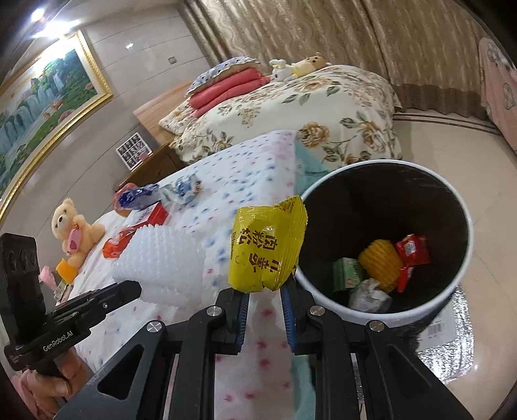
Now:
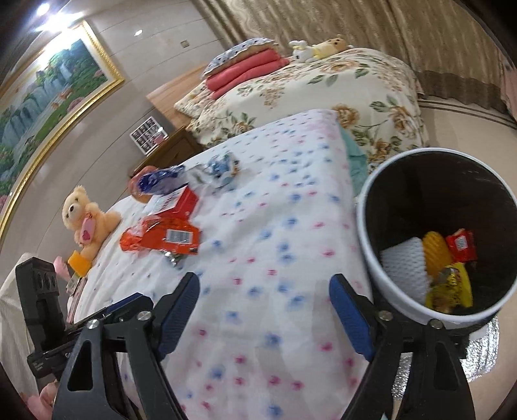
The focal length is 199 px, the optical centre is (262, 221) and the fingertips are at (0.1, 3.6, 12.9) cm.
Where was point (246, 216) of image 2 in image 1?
[198, 228]
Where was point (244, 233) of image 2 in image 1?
[196, 241]
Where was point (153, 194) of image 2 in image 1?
[132, 209]
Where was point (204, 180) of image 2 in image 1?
[171, 198]
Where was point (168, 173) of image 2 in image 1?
[143, 191]
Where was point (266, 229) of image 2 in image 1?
[212, 238]
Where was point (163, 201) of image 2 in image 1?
[139, 215]
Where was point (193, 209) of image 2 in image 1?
[163, 222]
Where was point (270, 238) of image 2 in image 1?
[214, 245]
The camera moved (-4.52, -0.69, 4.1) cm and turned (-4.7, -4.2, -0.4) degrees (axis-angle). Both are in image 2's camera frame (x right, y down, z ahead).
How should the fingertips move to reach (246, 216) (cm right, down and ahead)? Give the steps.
Match in image 1: (198, 228)
Lens distortion: too large to triangulate
Depth by eye: about 20.9 cm
Right of the camera = (x - centre x) * depth / focal length = (246 - 262) * 20.9 / 199 = -1.7 cm
Down from the camera = (y - centre y) * depth / focal length = (216 - 221) * 20.9 / 199 = -0.5 cm
From the fingertips = (right, down, depth) - fingertips = (-1.7, -0.5, 20.9) - (0.1, 3.6, 12.9) = (-1.8, -4.1, 8.0) cm
Would the fingertips close on that exact spot? no
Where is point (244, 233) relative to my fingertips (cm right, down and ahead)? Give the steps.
Match in image 1: (196, 241)
Lens distortion: too large to triangulate
Depth by eye: about 19.6 cm
Right of the camera = (x - centre x) * depth / focal length = (244 - 262) * 19.6 / 199 = -1.8 cm
Down from the camera = (y - centre y) * depth / focal length = (233 - 221) * 19.6 / 199 = 1.2 cm
From the fingertips = (right, down, depth) - fingertips = (-1.8, 1.2, 19.6) - (0.1, 3.6, 12.9) = (-1.9, -2.4, 6.7) cm
Would the fingertips close on that exact spot? no
